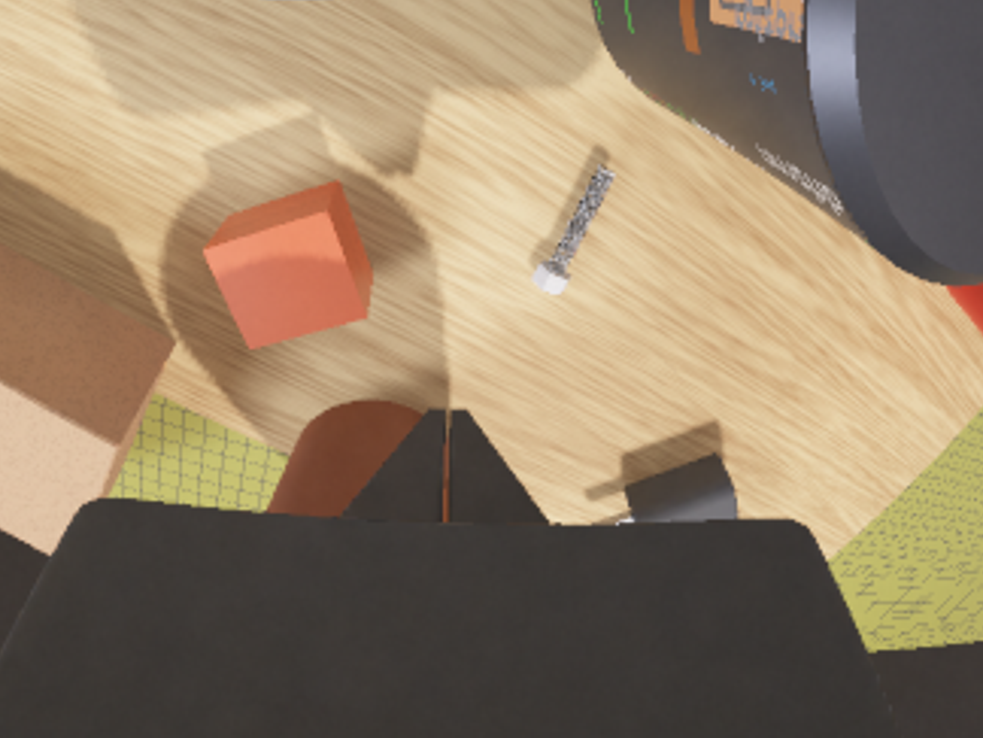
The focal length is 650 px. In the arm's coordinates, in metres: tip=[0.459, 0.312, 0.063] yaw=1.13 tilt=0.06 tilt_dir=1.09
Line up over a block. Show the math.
Block: pixel (292, 265)
Where the gripper would land: (440, 303)
Error right in the picture ≈ -0.038 m
Error up in the picture ≈ 0.024 m
Picture right, in the arm's axes = (cos(yaw), sin(yaw)) = (cos(1.13), sin(1.13)) = (0.427, 0.904)
Picture up, in the arm's axes = (-sin(yaw), cos(yaw)) = (-0.904, 0.427)
Move = error right × picture right + error up × picture up = -0.038 × (0.427, 0.904) + 0.024 × (-0.904, 0.427) = (-0.038, -0.024) m
Target = tip + move = (0.459, 0.312) + (-0.038, -0.024) = (0.421, 0.288) m
Distance to move = √((-0.038)² + (-0.024)²) = 0.045 m
Lined up before the move (within 0.02 m)? 0.045 ≥ 0.02, so no
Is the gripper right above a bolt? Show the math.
Bolt: pixel (571, 235)
Where the gripper would land: (440, 303)
Error right in the picture ≈ 0.037 m
Error up in the picture ≈ 0.025 m
Picture right, in the arm's axes = (cos(yaw), sin(yaw)) = (cos(1.13), sin(1.13)) = (0.427, 0.904)
Picture up, in the arm's axes = (-sin(yaw), cos(yaw)) = (-0.904, 0.427)
Move = error right × picture right + error up × picture up = 0.037 × (0.427, 0.904) + 0.025 × (-0.904, 0.427) = (-0.007, 0.044) m
Target = tip + move = (0.459, 0.312) + (-0.007, 0.044) = (0.452, 0.356) m
Distance to move = √((-0.007)² + 0.044²) = 0.045 m
Lined up (within 0.02 m)? 0.045 ≥ 0.02, so no
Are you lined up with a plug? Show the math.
Plug: pixel (681, 493)
Where the gripper would land: (440, 303)
Error right in the picture ≈ 0.088 m
Error up in the picture ≈ -0.068 m
Picture right, in the arm's axes = (cos(yaw), sin(yaw)) = (cos(1.13), sin(1.13)) = (0.427, 0.904)
Picture up, in the arm's axes = (-sin(yaw), cos(yaw)) = (-0.904, 0.427)
Move = error right × picture right + error up × picture up = 0.088 × (0.427, 0.904) + (-0.068) × (-0.904, 0.427) = (0.099, 0.051) m
Target = tip + move = (0.459, 0.312) + (0.099, 0.051) = (0.558, 0.363) m
Distance to move = √(0.099² + 0.051²) = 0.111 m
Lined up (within 0.02 m)? 0.111 ≥ 0.02, so no
